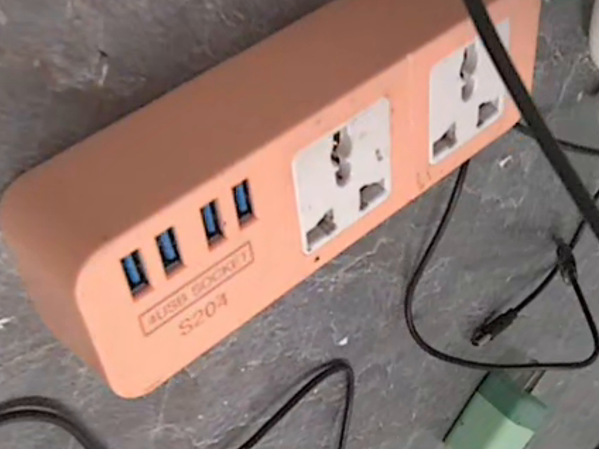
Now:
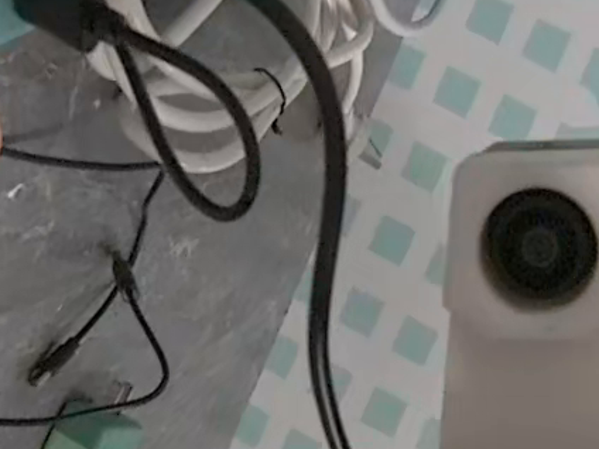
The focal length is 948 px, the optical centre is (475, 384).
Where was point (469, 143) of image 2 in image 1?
out of view
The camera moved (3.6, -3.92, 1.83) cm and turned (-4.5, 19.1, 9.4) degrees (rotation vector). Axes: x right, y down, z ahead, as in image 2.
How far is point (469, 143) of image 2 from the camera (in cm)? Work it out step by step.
Same point in image 1: out of view, so can't triangulate
Depth: about 75.4 cm
